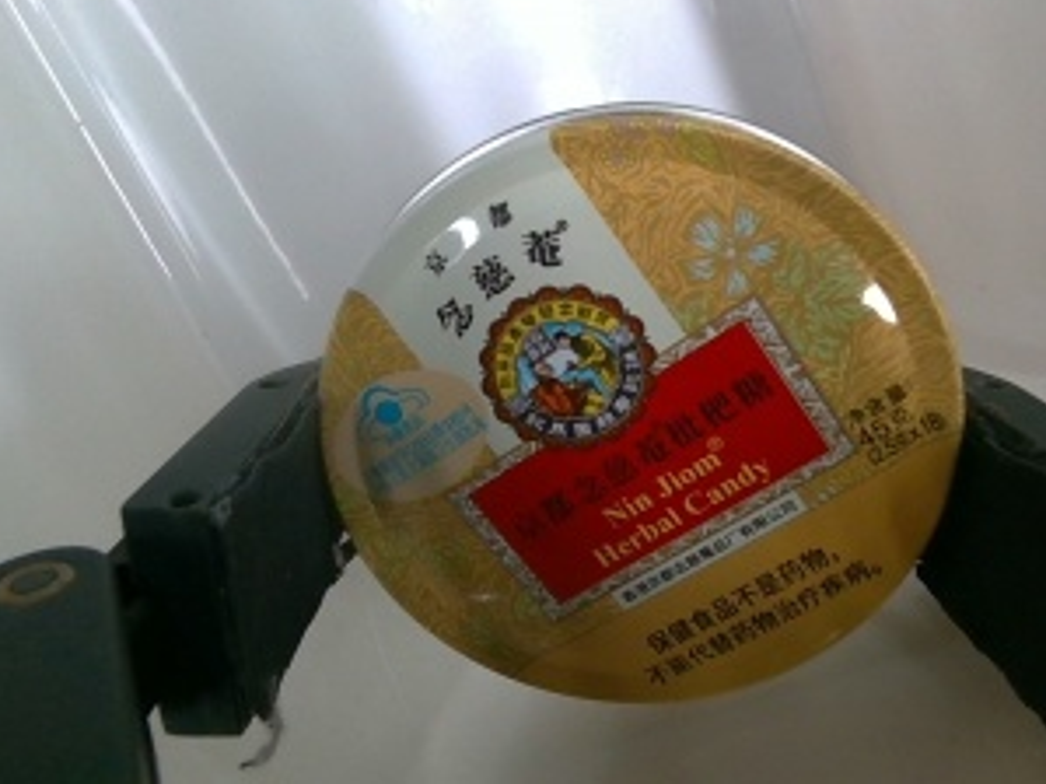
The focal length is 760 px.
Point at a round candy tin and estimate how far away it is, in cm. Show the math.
Pixel: (645, 372)
Edges: (423, 192), (856, 625)
Size in the image = √((856 − 423)² + (625 − 192)²) = 612 px
Physical size ≈ 6.0 cm
Distance = focal length × physical size ÷ size in the image = 760 × 6.0 ÷ 612 = 7.5 cm
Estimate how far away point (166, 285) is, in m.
0.161
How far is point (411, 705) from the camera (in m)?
0.191
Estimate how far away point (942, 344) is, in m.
0.070
